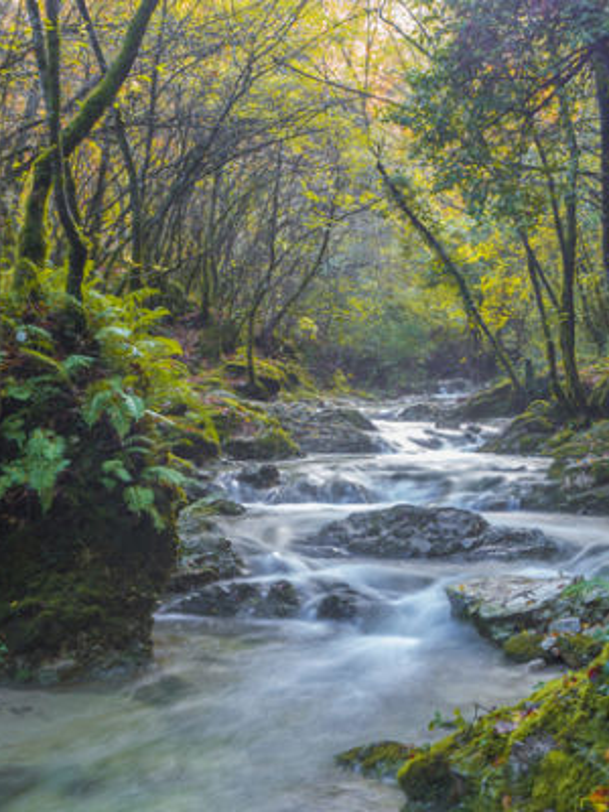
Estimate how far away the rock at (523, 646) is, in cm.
539.5
